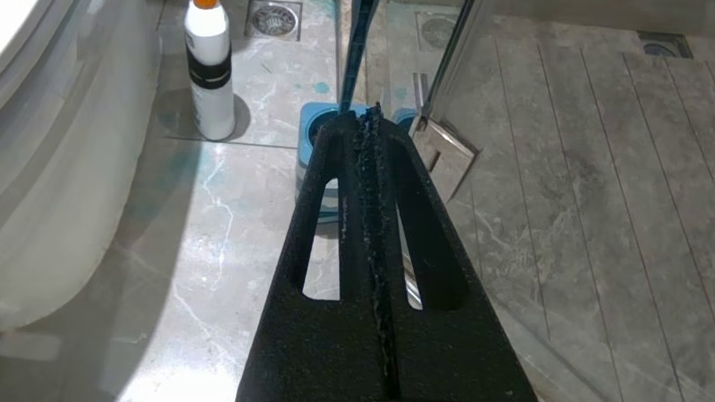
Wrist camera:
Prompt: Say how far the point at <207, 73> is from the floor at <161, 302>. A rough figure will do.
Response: 313 millimeters

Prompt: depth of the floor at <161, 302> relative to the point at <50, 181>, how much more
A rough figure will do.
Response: 229 millimeters

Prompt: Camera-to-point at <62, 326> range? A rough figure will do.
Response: 716 millimeters

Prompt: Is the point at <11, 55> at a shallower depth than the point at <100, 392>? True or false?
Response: true

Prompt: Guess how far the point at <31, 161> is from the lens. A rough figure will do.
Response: 442 millimeters

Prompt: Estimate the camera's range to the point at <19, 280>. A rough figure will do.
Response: 623 millimeters

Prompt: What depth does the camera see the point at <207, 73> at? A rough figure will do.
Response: 749 millimeters

